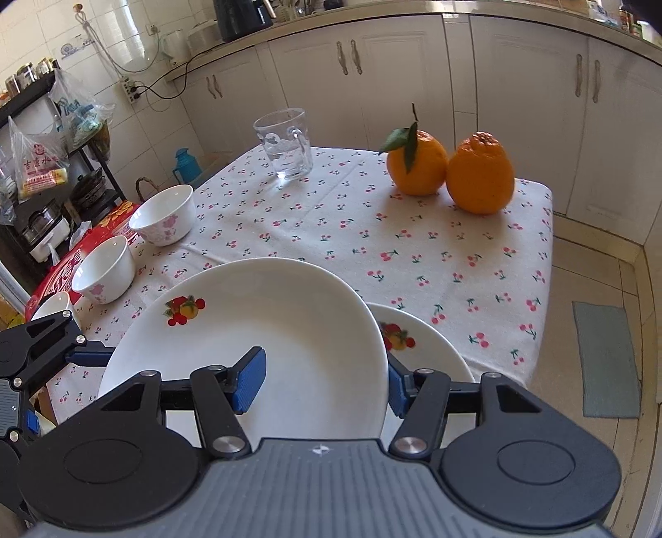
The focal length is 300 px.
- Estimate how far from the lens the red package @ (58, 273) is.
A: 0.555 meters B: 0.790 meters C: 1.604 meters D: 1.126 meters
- A: 0.555 meters
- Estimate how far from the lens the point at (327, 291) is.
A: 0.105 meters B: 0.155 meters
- B: 0.155 meters
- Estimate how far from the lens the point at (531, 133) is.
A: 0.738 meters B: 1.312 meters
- A: 0.738 meters
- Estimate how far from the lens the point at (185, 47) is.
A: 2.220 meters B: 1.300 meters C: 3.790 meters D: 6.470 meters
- B: 1.300 meters
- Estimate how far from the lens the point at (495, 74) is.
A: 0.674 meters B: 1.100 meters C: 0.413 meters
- A: 0.674 meters
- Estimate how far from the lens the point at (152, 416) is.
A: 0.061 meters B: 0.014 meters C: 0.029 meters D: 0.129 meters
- A: 0.061 meters
